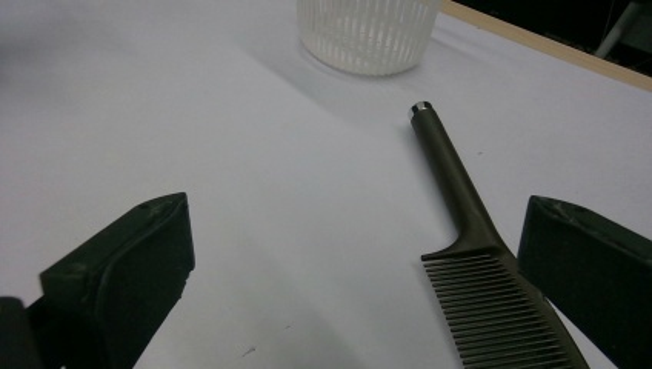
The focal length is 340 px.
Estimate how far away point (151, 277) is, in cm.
6.8
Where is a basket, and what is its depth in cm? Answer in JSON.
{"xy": [369, 29], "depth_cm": 25.8}
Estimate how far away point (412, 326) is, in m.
0.154
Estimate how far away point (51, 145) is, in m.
0.223
